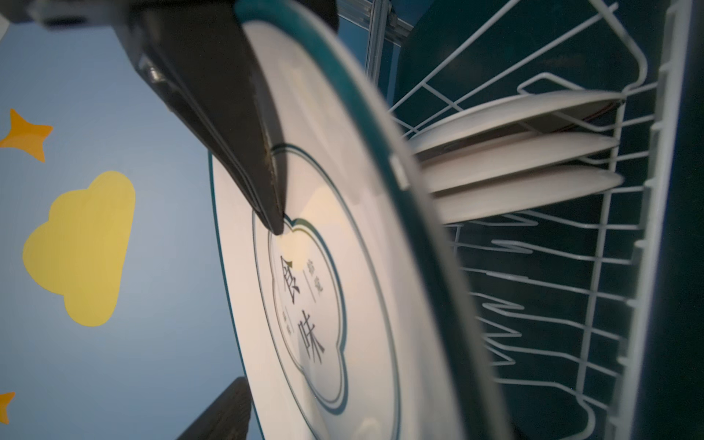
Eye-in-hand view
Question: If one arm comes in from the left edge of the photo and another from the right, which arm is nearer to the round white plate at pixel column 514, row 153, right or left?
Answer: right

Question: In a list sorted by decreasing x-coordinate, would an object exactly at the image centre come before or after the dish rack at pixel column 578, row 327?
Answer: after

